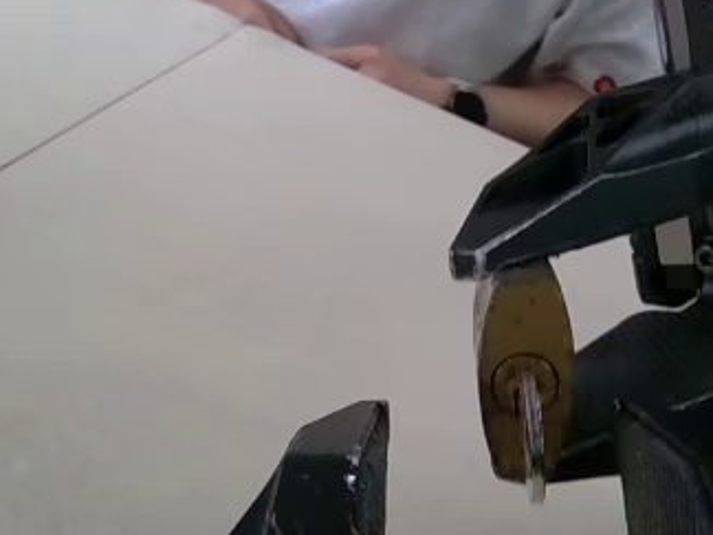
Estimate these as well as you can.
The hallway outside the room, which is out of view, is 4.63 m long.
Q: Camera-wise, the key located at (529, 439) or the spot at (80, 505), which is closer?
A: Comparing how far the key located at (529, 439) and the spot at (80, 505) are from the camera, the nearer is the key located at (529, 439).
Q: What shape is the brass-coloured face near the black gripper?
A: It is a long oval with flattened ends.
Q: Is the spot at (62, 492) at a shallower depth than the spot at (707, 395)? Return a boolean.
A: false
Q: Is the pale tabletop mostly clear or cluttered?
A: The tabletop is mostly clear.
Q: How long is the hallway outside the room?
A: The hallway is 4.63 m long.
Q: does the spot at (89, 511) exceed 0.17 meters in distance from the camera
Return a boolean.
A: true
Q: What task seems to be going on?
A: Handling a lock and key
